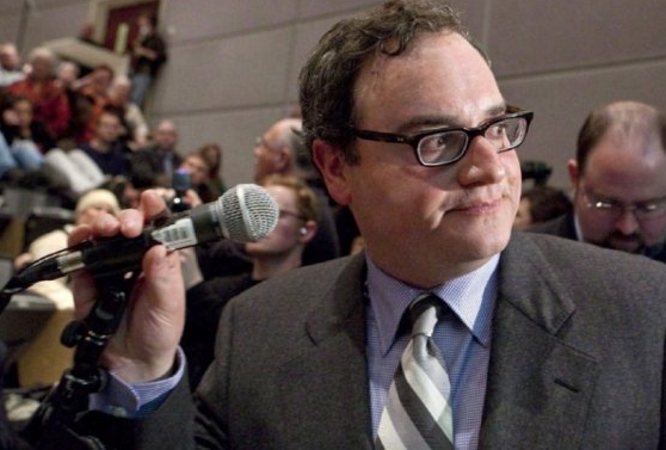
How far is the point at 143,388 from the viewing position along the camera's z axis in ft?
3.37

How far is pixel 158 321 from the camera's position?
1026 millimetres

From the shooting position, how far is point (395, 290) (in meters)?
1.08

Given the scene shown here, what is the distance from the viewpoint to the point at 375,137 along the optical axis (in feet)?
3.30

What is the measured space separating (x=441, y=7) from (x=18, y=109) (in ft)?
18.0

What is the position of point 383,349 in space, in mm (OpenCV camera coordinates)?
(77, 191, 1074)

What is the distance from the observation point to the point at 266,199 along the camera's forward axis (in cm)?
96

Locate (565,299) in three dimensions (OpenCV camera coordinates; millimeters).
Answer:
(340, 109, 1042)

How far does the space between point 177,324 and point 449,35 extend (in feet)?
1.97

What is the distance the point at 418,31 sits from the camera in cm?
103

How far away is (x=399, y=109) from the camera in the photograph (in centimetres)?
99

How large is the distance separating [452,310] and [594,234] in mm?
969

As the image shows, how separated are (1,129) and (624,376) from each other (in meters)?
5.81

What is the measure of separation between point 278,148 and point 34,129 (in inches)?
164

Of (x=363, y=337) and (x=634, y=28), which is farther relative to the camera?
(x=634, y=28)

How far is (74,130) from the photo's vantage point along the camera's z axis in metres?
6.21

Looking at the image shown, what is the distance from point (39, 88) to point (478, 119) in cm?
617

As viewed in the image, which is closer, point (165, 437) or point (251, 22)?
point (165, 437)

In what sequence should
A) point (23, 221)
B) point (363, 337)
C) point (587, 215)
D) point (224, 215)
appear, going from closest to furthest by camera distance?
1. point (224, 215)
2. point (363, 337)
3. point (587, 215)
4. point (23, 221)

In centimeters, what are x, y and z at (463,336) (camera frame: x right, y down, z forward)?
(19, 16, 104)

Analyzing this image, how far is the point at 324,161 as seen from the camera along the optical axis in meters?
1.18

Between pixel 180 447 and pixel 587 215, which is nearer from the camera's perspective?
pixel 180 447

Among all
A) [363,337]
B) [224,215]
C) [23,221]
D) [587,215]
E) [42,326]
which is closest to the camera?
[224,215]
